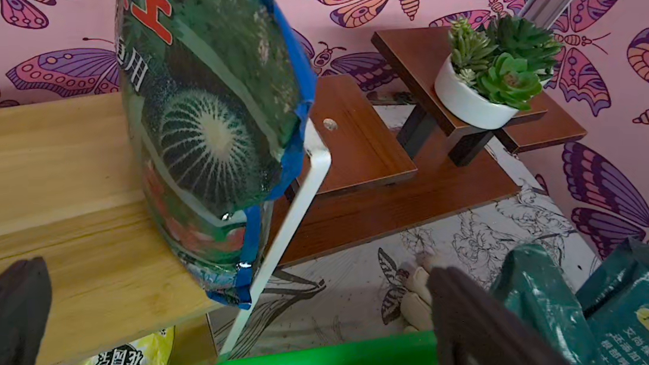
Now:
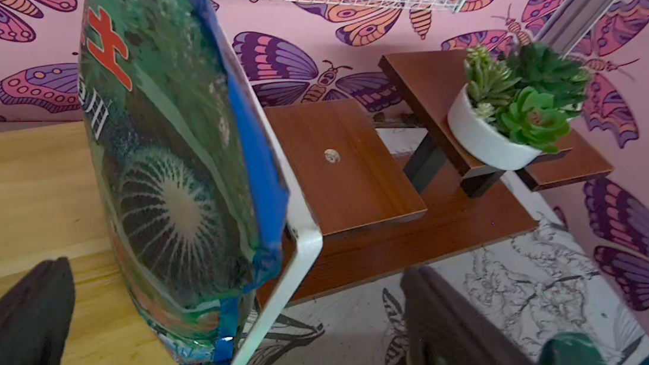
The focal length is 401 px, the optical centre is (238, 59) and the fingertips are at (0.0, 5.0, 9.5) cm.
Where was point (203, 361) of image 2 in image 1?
[227, 286]
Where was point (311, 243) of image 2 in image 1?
[321, 161]
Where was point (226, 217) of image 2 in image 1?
[256, 136]
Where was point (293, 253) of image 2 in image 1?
[308, 168]
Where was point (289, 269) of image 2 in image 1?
[304, 180]
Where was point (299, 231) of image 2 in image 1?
[312, 150]
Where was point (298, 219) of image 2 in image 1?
[311, 142]
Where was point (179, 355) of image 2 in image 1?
[205, 282]
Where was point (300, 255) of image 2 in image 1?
[314, 170]
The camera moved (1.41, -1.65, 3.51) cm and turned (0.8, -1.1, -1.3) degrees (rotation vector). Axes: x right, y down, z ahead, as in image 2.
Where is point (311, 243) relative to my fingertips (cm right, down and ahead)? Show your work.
Match in image 1: (321, 161)
Lens distortion: small
With the camera's turn undone = (321, 161) rotated by (-0.8, 1.1, 1.3) degrees = (327, 169)
Disparity in y = 169 - 243 = -74 px
Pixels from centre = 169 - 59 = 110 px
Depth = (focal length * move down - pixels from centre * move ahead) / disparity = (401 * (-1.65) - 110 * 3.51) / (-74) = (-661.65 - 386.1) / (-74) = -1047.75 / (-74) = 14.2 cm
Right of the camera ~ 2.6 cm
Down from the camera ~ 6.1 cm
Offset = (right, down, depth) - fingertips = (2.6, 6.1, 14.2) - (0.0, 5.0, 9.5) = (2.6, 1.1, 4.7) cm
If I closed now, would that point be between the fingertips? no
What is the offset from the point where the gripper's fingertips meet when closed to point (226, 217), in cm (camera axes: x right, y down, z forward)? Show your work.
Match in image 1: (256, 136)
Lens distortion: small
With the camera's turn undone = (256, 136) rotated by (-0.8, 1.1, 1.3) degrees = (262, 142)
Disparity in y = 142 - 217 = -75 px
Pixels from centre = 142 - 59 = 83 px
Depth = (focal length * move down - pixels from centre * move ahead) / disparity = (401 * (-1.65) - 83 * 3.51) / (-75) = (-661.65 - 291.33) / (-75) = -952.98 / (-75) = 12.7 cm
Right of the camera ~ -0.4 cm
Down from the camera ~ 4.7 cm
Offset = (right, down, depth) - fingertips = (-0.4, 4.7, 12.7) - (0.0, 5.0, 9.5) = (-0.4, -0.3, 3.2) cm
If I closed now, would that point be between the fingertips? no
